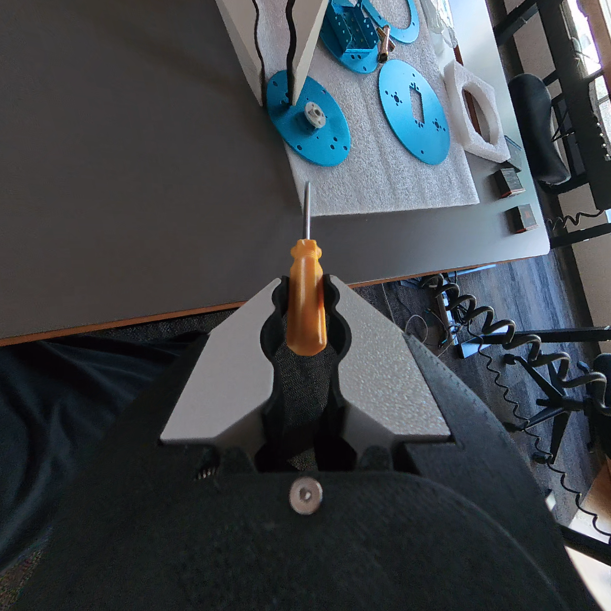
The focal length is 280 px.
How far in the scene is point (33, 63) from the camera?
14.0 cm

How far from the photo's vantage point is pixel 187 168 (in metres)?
0.172

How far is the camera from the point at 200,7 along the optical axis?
19.2 centimetres

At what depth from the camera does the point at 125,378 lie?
11.77 inches

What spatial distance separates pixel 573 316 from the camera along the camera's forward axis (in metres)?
2.375

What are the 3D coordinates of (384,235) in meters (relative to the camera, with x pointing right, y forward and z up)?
(0.074, 0.255, 0.065)

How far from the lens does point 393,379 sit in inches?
3.05

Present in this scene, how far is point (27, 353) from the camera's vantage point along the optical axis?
25.3cm

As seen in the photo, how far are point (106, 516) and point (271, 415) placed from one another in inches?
1.40

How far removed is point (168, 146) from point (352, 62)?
20.5 centimetres

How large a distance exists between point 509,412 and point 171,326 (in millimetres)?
1853

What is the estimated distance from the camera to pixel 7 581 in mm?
566

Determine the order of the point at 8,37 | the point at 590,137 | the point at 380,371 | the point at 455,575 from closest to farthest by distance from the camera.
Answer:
the point at 455,575, the point at 380,371, the point at 8,37, the point at 590,137

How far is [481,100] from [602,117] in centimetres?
107.8

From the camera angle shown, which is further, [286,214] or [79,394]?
[79,394]

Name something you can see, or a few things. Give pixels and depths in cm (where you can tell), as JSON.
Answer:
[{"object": "blue bracket block", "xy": [348, 32], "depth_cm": 24.2}, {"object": "disc", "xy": [319, 143], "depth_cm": 22.5}, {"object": "blue ring", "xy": [405, 17]}, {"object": "foam block", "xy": [481, 114], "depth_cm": 41.0}, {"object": "screwdriver", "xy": [305, 301], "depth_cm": 12.9}]

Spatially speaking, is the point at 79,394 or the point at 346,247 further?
the point at 79,394

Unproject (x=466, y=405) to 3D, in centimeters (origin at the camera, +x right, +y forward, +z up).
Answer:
(4.1, 7.0, -2.5)
